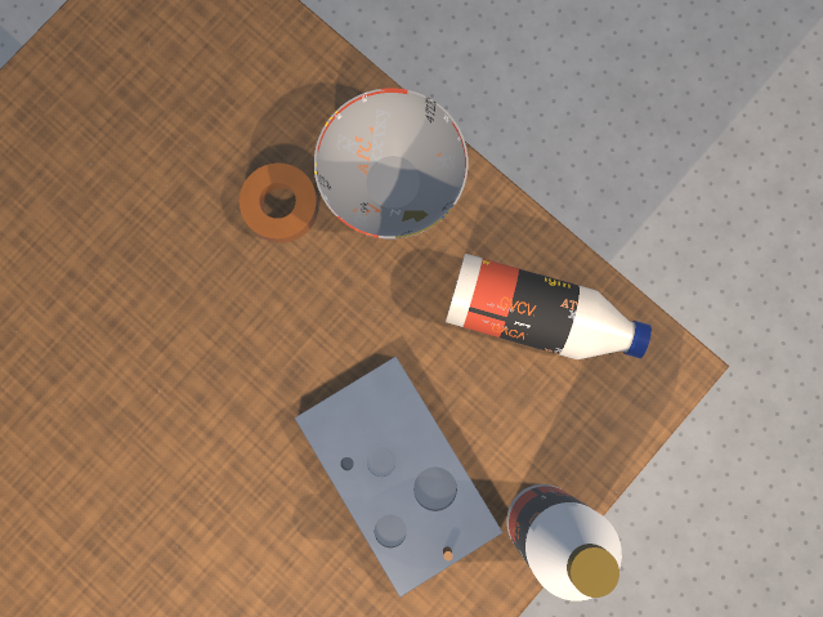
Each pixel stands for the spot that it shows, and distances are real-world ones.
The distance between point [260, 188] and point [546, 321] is 0.273 metres.
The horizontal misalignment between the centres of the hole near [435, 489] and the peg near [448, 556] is 0.052 metres.
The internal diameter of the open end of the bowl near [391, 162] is 0.124 metres.
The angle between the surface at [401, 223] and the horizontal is 52 degrees.
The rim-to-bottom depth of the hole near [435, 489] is 0.012 metres.
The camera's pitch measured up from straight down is 6 degrees.
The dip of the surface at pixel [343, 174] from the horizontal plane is 51 degrees.
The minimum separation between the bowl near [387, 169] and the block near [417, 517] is 0.101 metres.
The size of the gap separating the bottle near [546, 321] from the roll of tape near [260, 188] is 0.136 metres.
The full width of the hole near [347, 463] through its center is 0.011 metres.
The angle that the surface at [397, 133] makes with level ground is 49 degrees.
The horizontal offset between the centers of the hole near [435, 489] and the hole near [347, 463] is 0.077 metres.
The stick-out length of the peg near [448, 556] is 0.021 metres.
